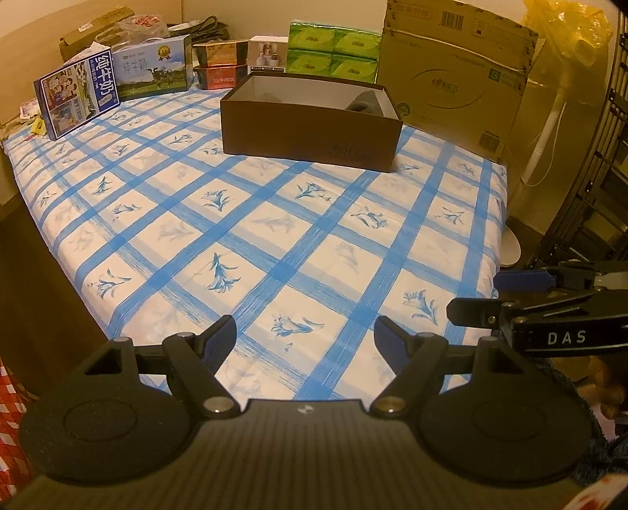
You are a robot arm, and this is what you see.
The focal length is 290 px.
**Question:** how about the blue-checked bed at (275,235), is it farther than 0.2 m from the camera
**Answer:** yes

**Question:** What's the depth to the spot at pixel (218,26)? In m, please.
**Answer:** 1.264

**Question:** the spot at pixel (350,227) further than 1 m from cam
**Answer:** no

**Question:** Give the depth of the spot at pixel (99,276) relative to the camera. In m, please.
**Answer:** 0.335

